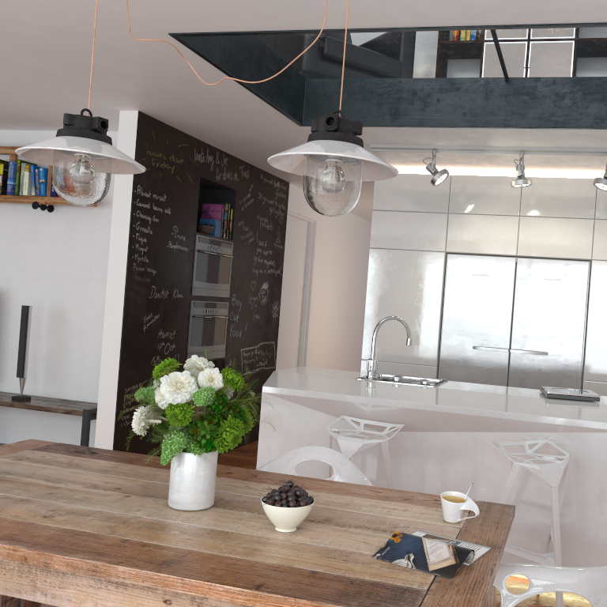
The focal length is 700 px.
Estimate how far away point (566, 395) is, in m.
4.118
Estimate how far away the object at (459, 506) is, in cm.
209.7
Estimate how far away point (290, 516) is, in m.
1.879
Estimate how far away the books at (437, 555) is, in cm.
181.5
